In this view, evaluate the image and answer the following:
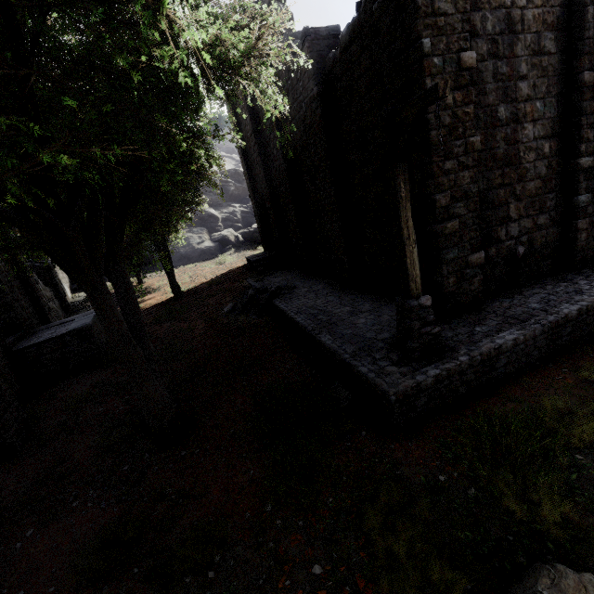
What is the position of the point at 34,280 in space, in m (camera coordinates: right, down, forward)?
(-12.61, -0.78, 14.28)

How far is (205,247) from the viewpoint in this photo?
3030 centimetres

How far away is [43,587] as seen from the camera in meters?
4.13

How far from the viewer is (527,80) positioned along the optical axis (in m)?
7.25

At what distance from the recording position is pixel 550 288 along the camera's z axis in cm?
802

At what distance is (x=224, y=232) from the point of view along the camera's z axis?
31859mm

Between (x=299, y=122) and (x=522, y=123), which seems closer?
(x=522, y=123)

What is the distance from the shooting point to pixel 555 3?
7055 mm

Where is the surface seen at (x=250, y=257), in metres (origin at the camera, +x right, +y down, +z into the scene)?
(-3.68, -3.10, 23.31)

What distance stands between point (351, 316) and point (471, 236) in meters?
3.91

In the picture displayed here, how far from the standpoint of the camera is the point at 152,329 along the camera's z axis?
13.6 metres

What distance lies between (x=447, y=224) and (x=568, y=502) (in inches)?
211

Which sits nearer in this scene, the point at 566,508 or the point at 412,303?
the point at 566,508

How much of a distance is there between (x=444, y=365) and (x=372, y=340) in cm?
207

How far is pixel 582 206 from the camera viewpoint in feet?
27.0

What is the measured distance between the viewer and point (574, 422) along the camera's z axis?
15.2 ft

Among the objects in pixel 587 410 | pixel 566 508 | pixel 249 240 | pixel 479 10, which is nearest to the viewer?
pixel 566 508

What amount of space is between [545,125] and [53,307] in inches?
893

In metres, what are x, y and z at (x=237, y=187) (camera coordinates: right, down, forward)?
(-7.67, -14.10, 38.06)

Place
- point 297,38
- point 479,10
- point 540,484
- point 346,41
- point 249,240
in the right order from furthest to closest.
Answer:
point 249,240 → point 297,38 → point 346,41 → point 479,10 → point 540,484

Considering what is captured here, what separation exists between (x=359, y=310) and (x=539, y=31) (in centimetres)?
817

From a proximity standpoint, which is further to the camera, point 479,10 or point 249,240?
point 249,240

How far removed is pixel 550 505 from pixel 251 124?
67.6 feet
